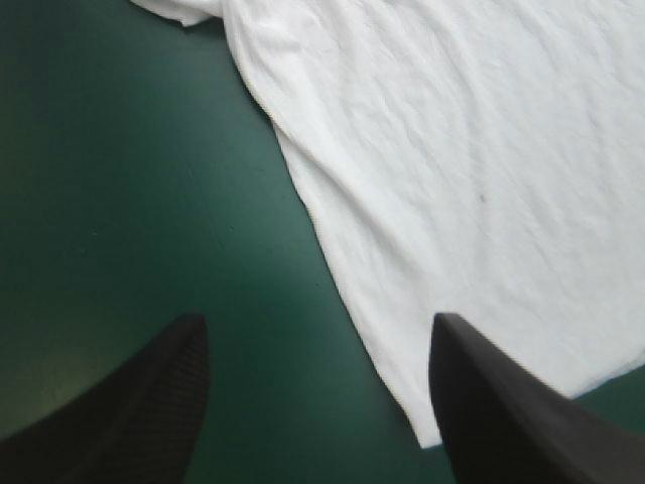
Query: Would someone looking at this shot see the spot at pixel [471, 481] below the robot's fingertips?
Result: yes
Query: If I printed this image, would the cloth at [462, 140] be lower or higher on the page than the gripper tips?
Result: higher
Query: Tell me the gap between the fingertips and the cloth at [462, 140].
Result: 10.7 inches
